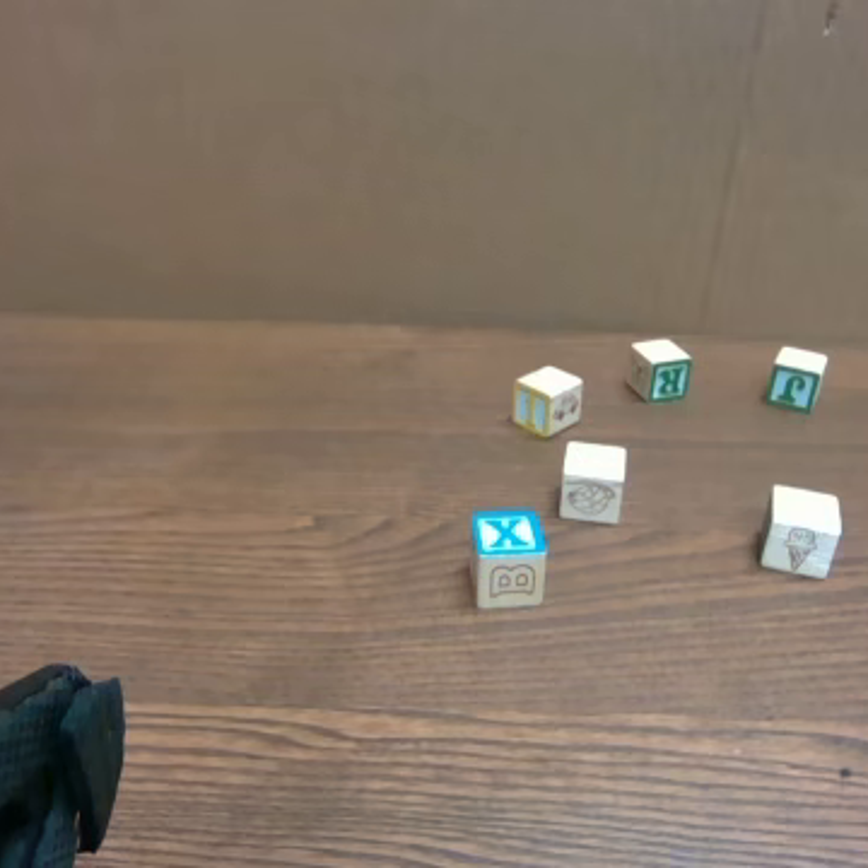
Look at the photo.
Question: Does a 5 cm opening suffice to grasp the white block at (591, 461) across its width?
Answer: yes

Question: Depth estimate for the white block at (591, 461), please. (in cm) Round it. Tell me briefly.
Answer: Estimated at 40 cm.

